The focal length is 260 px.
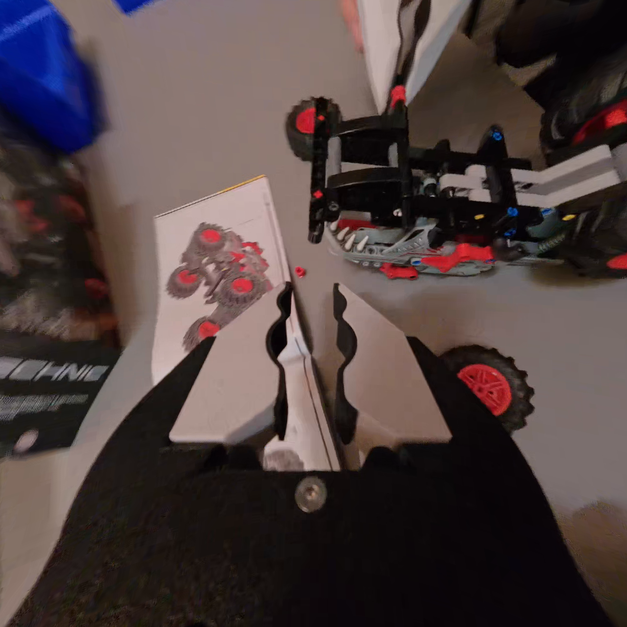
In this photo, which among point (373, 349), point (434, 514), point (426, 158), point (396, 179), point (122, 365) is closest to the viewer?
point (434, 514)

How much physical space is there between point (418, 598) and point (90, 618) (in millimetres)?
47

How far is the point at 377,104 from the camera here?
0.488ft

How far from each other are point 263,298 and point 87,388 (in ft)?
0.696

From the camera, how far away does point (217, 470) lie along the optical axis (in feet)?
0.201

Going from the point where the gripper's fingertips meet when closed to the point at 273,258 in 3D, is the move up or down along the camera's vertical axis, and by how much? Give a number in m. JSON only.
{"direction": "up", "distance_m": 0.036}

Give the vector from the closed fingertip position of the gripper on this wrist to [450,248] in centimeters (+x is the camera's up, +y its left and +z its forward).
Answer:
(2.5, -8.3, 0.7)

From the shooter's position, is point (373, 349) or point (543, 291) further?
point (543, 291)

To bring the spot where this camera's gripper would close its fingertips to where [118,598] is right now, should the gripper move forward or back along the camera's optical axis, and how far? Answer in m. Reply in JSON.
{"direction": "back", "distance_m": 0.114}

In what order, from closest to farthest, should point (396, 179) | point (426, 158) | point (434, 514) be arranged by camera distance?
1. point (434, 514)
2. point (396, 179)
3. point (426, 158)

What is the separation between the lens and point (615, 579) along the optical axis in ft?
0.472

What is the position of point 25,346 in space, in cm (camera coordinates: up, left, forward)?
(-2.2, 19.2, 17.5)

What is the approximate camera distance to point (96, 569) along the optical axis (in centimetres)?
4.1

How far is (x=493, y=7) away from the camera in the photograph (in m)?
0.369

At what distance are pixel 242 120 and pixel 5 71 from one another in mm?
219

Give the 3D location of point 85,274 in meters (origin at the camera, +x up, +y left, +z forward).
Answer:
(0.036, 0.212, 0.244)

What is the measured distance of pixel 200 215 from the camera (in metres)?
0.271

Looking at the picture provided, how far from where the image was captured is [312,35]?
31.3 cm

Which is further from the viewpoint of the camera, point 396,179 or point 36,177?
point 36,177

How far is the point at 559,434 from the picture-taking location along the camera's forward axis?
0.544ft

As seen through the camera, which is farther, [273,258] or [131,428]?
[273,258]

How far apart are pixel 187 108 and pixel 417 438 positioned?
420 millimetres

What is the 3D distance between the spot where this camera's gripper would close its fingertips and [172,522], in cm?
12.1

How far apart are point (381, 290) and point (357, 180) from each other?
0.107 metres

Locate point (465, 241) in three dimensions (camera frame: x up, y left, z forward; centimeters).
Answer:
(4.2, -8.8, 15.2)

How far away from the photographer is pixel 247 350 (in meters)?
0.089

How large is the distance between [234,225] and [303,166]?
0.091 m
